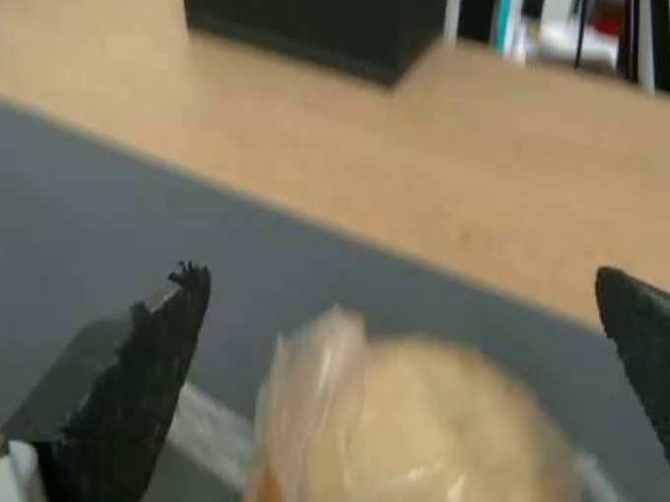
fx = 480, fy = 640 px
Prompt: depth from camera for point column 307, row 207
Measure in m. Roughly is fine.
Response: 0.26 m.

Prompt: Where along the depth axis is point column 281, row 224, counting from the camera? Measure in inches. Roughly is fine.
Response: About 10 in from the camera.

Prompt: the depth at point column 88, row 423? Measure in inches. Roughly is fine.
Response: Maybe 3 in.

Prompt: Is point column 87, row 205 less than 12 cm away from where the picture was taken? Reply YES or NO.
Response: NO.

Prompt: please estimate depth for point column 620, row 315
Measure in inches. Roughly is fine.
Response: Depth: 4 in.

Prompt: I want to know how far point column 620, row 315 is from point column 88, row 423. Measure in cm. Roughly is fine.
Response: Around 11 cm, point to point.

